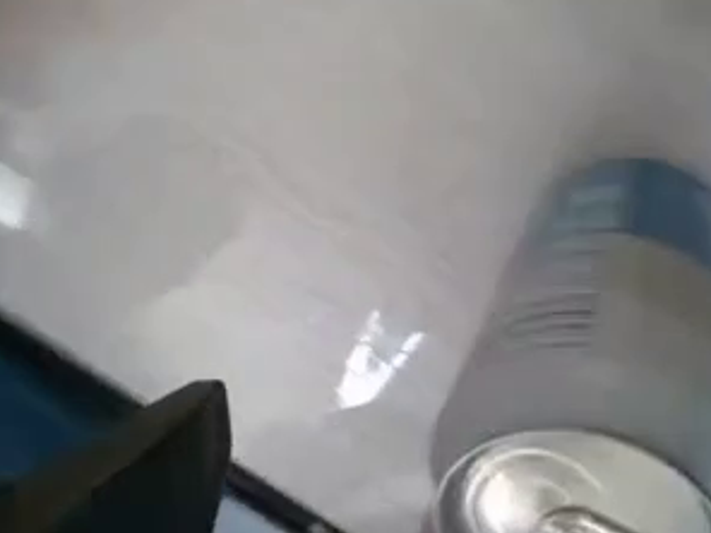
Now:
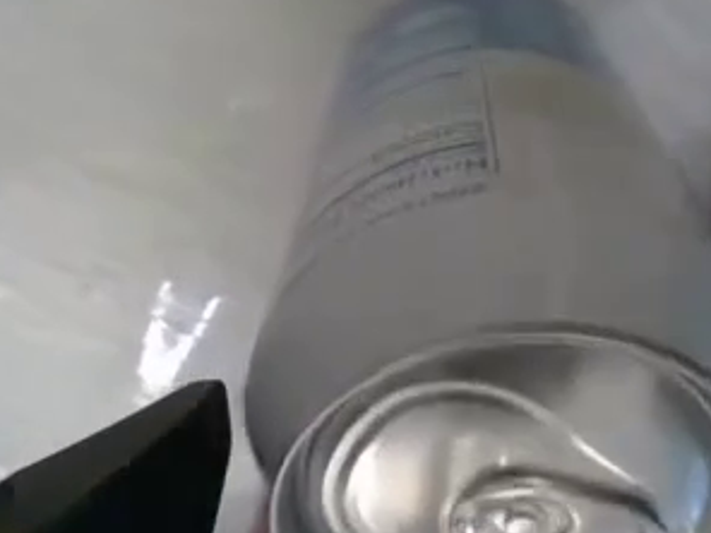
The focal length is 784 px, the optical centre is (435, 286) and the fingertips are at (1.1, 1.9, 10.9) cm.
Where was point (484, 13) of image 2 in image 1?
[638, 198]
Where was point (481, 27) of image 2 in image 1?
[632, 211]
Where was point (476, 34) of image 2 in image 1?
[625, 218]
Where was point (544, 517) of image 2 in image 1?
out of view
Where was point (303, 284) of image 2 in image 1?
[474, 372]
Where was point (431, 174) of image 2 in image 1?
[554, 328]
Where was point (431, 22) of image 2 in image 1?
[599, 199]
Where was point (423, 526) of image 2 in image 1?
[520, 531]
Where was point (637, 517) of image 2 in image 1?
out of view
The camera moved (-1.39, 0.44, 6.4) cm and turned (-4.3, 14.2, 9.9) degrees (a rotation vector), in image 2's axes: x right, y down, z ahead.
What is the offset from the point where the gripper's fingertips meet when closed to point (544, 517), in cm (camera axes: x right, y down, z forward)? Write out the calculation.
Same point in image 1: out of view, so can't triangulate
Estimated depth ≈ 9.1 cm
Right of the camera = (x - centre x) × depth / focal length = (544 - 435) × 9.1 / 784 = 1.3 cm
Down from the camera = (y - centre y) × depth / focal length = (517 - 286) × 9.1 / 784 = 2.7 cm
From the fingertips = (right, down, depth) - fingertips = (1.3, 2.7, 9.1) - (1.1, 1.9, 10.9) = (0.2, 0.8, -1.8) cm
Between the fingers? yes
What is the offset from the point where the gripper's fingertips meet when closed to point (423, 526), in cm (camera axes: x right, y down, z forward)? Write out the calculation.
Same point in image 1: (520, 531)
Lens distortion: small
Corrected for the turn = (520, 531) rotated by (4.3, -14.2, -9.9) degrees = (361, 466)
Shift in x = 361 - 423 = -62 px
Pixels from centre = 361 - 435 = -74 px
Depth = (focal length × move right - pixels from centre × move ahead) / shift = (784 × (-1.39) - (-74) × 6.4) / (-62) = (-1089.76 - (-473.6)) / (-62) = -616.16 / (-62) = 9.9 cm
Right of the camera = (x - centre x) × depth / focal length = (423 - 435) × 9.9 / 784 = -0.2 cm
Down from the camera = (y - centre y) × depth / focal length = (526 - 286) × 9.9 / 784 = 3.0 cm
From the fingertips = (right, down, depth) - fingertips = (-0.2, 3.0, 9.9) - (1.1, 1.9, 10.9) = (-1.3, 1.1, -1.0) cm
Between the fingers? yes
